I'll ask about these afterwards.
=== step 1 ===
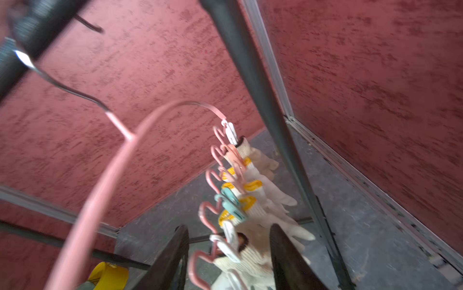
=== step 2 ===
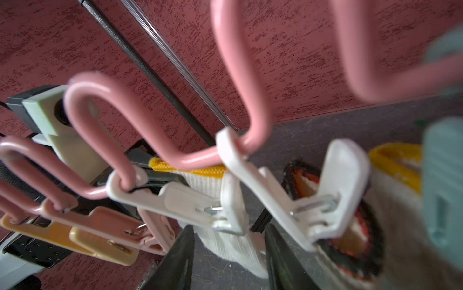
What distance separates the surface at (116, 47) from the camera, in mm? 667 millimeters
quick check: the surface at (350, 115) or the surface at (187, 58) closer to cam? the surface at (350, 115)
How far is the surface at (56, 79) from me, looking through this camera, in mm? 552 millimeters
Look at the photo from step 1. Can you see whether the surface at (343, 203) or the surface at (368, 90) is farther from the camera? the surface at (343, 203)
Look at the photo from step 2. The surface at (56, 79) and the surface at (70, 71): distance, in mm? 46 millimeters
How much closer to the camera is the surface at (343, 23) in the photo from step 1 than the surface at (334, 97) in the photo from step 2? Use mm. 269 millimeters
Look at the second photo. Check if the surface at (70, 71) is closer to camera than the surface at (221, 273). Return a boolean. false
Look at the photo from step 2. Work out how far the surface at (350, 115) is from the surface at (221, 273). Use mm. 611 millimeters
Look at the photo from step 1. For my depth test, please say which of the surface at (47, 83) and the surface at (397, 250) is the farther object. the surface at (47, 83)
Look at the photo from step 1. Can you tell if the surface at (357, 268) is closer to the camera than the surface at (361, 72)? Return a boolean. false
